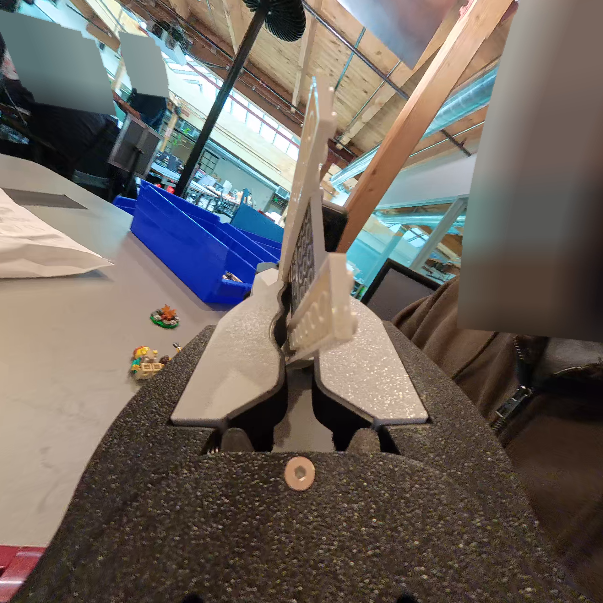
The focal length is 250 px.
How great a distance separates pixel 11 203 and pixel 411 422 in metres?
0.524

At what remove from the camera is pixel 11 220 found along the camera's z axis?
0.300m

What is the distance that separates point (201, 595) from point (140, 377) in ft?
0.713

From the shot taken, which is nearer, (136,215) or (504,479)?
(504,479)

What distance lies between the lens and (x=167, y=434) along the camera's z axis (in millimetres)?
60

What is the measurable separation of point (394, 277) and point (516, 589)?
0.861m

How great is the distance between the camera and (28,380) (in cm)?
16.8

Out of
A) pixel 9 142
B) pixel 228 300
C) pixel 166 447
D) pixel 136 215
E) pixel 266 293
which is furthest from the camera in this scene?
pixel 9 142

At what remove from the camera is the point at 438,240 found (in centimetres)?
311.7

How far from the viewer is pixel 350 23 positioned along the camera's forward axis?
3.032 metres

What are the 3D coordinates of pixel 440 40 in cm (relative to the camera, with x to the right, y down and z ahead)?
(124.9, -234.2, 226.9)

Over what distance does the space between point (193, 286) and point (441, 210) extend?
4.846 meters

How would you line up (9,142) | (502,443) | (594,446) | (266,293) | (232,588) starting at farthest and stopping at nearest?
(9,142), (502,443), (594,446), (266,293), (232,588)

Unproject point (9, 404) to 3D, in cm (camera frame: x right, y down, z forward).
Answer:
(-17.4, 6.1, 15.1)

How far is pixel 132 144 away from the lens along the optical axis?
1.520m

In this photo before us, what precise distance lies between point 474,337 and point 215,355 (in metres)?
0.329

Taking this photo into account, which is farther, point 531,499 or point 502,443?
point 502,443

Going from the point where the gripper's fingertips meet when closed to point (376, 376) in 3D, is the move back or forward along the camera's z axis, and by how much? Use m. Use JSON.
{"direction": "back", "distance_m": 0.069}

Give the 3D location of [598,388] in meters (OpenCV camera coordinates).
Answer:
(0.217, 0.064, 0.185)

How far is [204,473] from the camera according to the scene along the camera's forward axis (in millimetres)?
50

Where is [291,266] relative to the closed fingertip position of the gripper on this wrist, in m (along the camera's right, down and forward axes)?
(-0.004, -0.007, -0.028)

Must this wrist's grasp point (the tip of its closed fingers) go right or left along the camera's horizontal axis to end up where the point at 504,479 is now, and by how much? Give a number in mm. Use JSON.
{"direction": "right", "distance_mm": 42}

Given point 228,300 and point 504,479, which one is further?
point 228,300

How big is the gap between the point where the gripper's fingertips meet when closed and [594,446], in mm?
237

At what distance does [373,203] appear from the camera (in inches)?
69.73

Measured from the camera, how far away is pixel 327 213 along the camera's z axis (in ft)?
0.893

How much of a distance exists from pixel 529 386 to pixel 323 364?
246 mm
